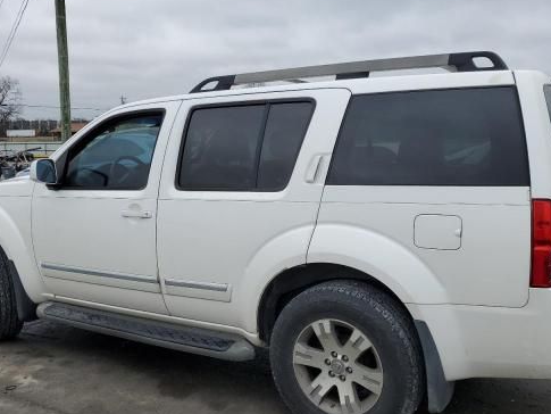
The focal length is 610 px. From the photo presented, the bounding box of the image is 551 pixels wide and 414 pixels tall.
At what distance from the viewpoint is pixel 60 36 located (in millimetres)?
14071

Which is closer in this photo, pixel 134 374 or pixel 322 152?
pixel 322 152

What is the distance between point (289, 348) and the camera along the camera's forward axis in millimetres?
3128

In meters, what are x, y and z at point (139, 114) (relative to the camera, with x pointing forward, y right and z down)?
(3.93, -0.87, -0.59)

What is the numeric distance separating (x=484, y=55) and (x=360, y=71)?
63 cm

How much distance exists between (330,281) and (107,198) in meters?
1.58

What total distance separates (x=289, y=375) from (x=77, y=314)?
66.7 inches

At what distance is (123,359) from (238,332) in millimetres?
1369

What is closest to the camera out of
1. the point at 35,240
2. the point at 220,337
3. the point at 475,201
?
the point at 475,201

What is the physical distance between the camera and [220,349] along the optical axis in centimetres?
339

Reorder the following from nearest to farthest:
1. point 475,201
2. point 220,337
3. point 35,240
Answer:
1. point 475,201
2. point 220,337
3. point 35,240

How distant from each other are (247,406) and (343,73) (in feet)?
6.50

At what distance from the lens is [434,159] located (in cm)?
283

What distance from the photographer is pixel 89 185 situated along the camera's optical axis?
405cm

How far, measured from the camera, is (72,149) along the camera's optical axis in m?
4.19

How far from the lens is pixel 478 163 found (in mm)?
2724

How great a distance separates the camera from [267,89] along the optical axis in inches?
134

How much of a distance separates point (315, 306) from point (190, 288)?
2.73 feet

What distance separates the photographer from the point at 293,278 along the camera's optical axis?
10.6 feet

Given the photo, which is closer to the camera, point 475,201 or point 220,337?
point 475,201

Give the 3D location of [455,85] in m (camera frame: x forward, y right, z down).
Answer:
(2.85, 0.83, -0.56)

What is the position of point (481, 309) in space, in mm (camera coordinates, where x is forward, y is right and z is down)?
(2676, 904, 452)

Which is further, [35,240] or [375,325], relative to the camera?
[35,240]
